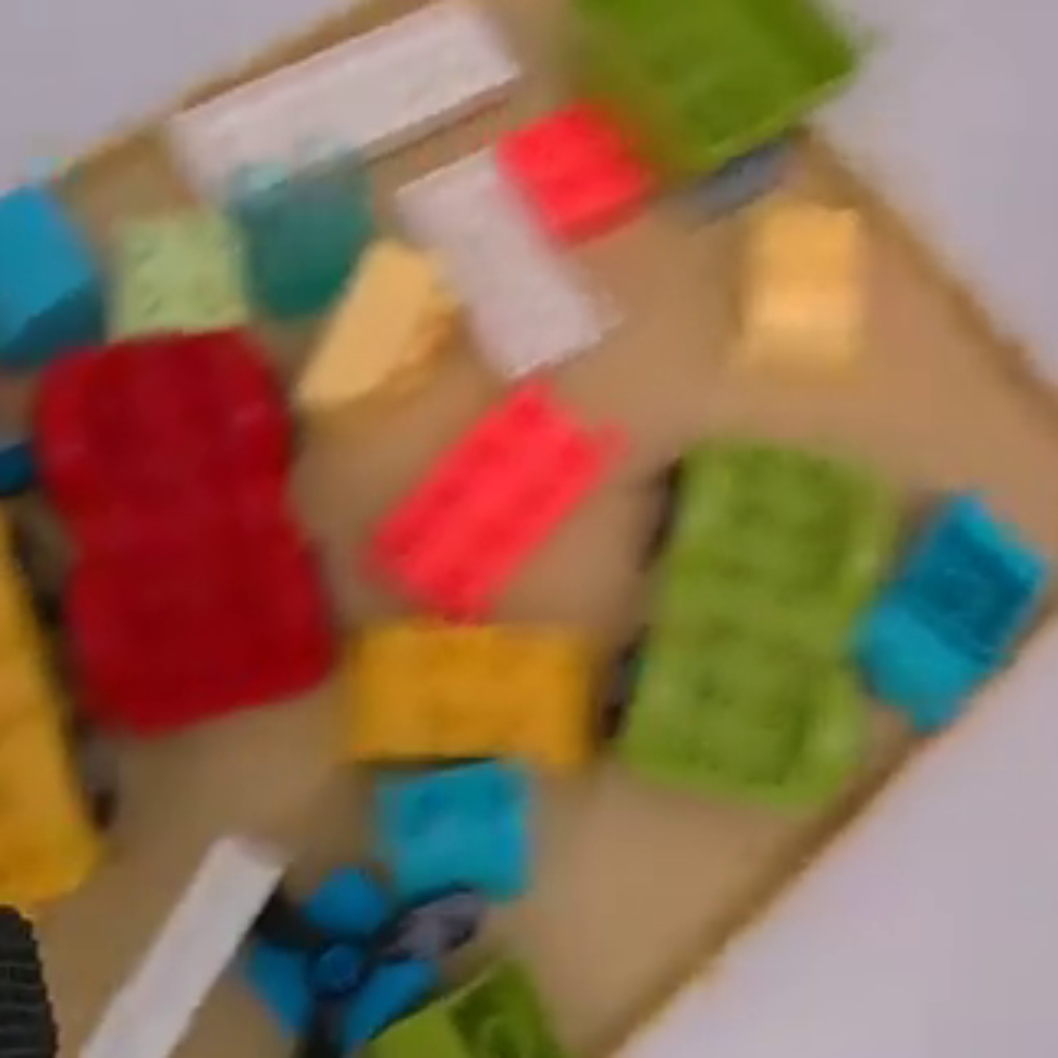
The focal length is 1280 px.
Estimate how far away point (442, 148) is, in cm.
37.7
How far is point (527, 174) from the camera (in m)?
0.360
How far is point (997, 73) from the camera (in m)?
0.436
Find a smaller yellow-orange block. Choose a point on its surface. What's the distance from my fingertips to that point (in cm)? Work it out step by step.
Where the fingertips would meet: pixel (635, 971), depth ~ 9.5 cm
Smaller yellow-orange block: pixel (465, 697), depth ~ 31.0 cm
Forward = object depth - fingertip depth = 31.0 - 9.5 = 21.5 cm
Right of the fingertips ~ -4.0 cm
Down from the fingertips ~ 1.1 cm
Distance = sqrt(forward**2 + right**2 + down**2) = sqrt(21.5**2 + (-4.0)**2 + 1.1**2) = 21.9 cm
